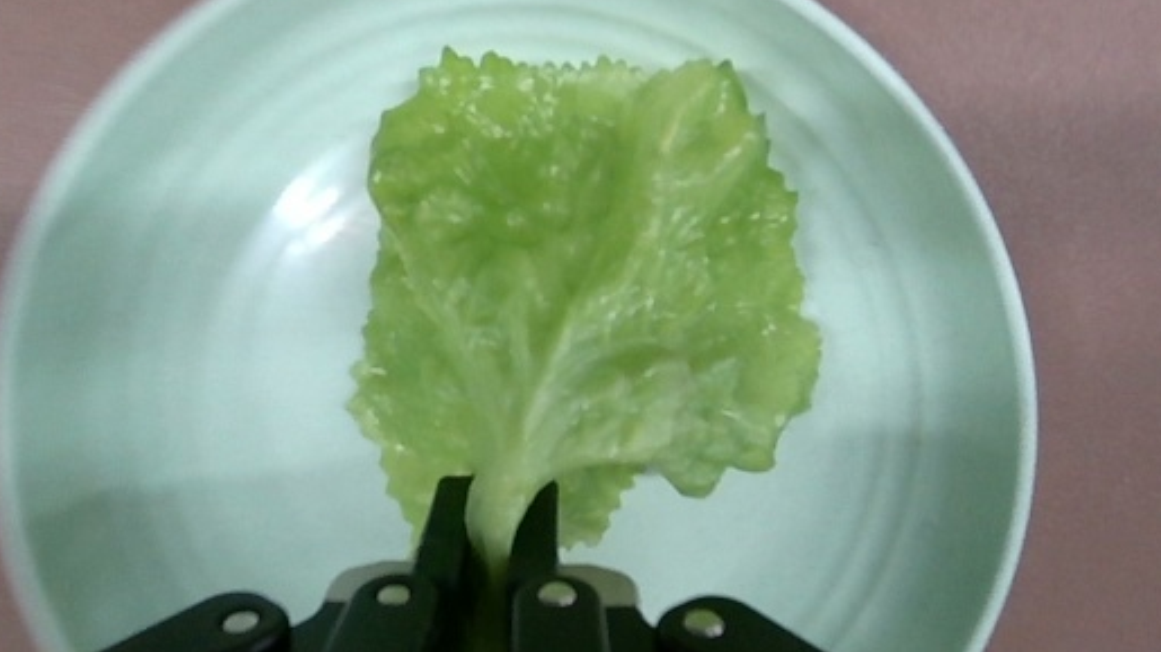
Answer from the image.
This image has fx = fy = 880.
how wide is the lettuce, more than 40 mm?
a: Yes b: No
a: Yes
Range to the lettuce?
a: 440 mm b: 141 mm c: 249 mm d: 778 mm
b: 141 mm
